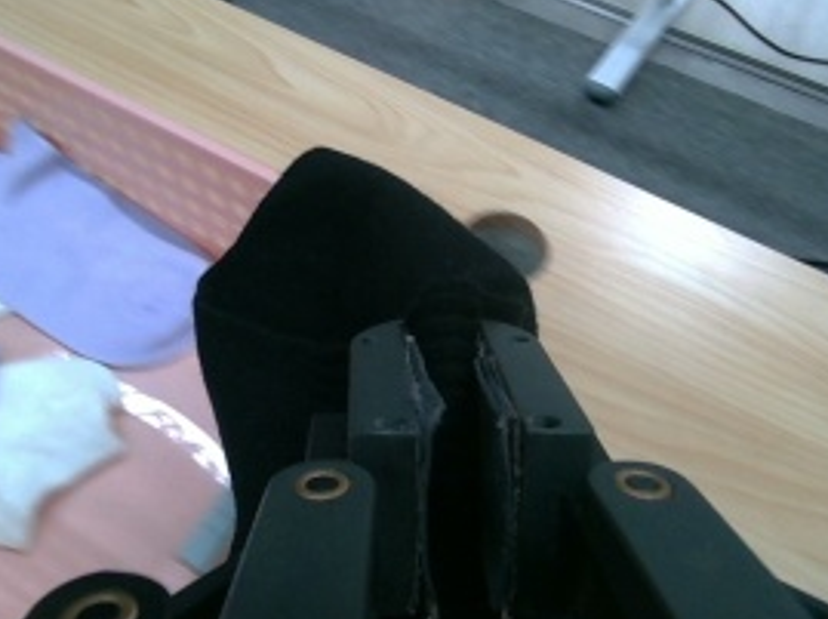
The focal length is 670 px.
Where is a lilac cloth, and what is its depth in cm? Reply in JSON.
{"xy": [20, 223], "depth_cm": 35.2}
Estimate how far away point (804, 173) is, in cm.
125.6
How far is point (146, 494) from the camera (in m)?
0.292
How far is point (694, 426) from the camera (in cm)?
32.4
